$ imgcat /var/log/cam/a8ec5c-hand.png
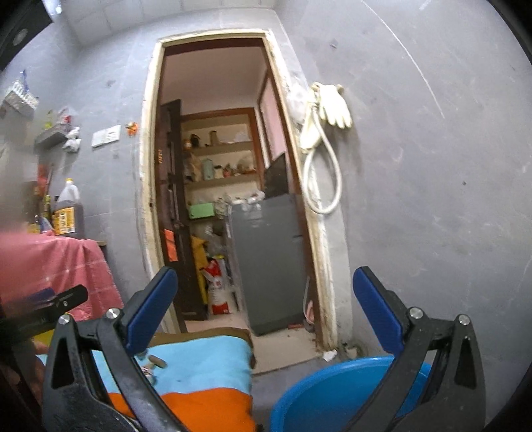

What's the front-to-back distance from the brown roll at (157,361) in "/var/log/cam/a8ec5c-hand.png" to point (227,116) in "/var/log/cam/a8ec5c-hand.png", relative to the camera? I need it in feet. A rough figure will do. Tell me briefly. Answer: Estimated 6 ft.
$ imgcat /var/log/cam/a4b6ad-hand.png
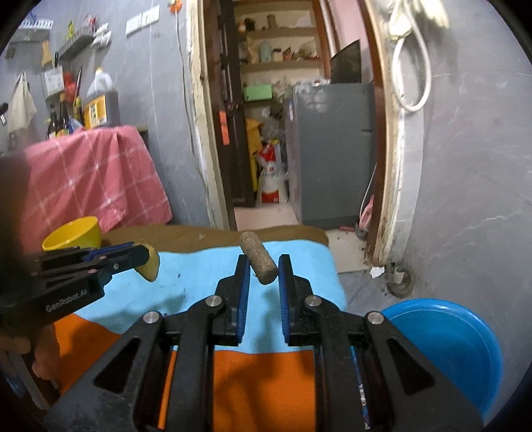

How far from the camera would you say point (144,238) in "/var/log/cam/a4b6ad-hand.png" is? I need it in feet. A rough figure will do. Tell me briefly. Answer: 1 ft.
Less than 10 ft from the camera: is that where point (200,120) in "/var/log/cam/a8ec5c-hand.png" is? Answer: yes
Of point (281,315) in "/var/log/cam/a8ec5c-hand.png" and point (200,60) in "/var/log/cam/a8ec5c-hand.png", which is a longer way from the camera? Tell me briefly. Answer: My answer is point (200,60) in "/var/log/cam/a8ec5c-hand.png".
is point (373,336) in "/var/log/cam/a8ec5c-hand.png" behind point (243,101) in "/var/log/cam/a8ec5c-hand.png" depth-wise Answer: no
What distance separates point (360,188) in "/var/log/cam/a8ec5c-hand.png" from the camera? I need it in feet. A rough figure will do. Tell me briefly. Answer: 2 ft or so.
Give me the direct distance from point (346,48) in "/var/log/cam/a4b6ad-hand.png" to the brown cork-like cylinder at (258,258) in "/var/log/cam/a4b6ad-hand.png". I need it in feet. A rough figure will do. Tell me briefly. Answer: 5 ft
